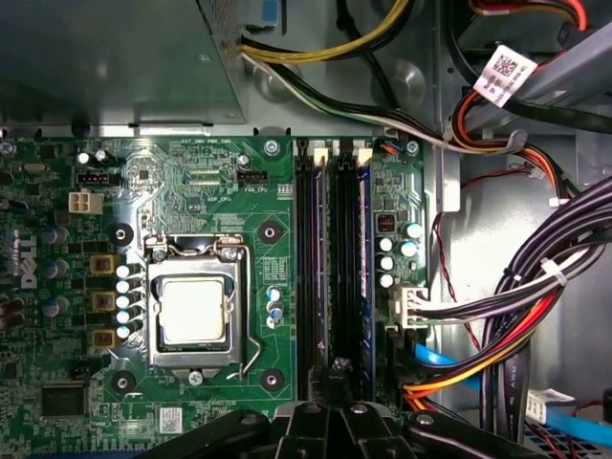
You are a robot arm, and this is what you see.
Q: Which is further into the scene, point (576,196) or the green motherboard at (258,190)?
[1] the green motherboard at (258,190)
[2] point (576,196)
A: 1
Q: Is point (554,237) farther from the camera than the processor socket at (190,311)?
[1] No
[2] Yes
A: 1
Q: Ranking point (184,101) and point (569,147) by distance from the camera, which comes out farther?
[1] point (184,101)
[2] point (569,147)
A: 2
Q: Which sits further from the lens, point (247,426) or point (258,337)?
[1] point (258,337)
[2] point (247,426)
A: 1
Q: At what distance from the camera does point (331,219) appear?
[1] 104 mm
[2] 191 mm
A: 2
